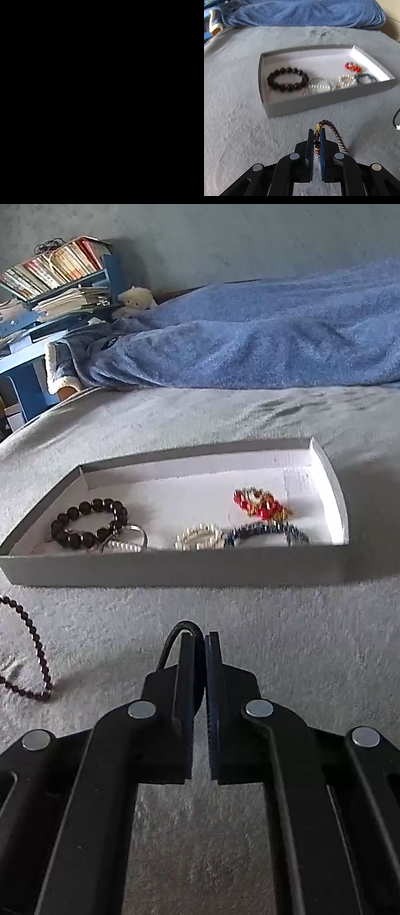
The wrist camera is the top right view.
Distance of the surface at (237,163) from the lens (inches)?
The depth is 5.4 in.
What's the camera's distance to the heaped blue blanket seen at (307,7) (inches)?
Looks like 26.3 in.
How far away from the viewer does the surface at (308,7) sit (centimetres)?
That's 67.0 cm.
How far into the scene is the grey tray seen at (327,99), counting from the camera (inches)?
It's about 7.8 in away.
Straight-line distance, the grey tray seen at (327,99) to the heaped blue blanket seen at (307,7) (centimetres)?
It comes to 79.0 cm.
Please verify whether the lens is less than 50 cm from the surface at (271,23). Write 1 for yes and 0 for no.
0
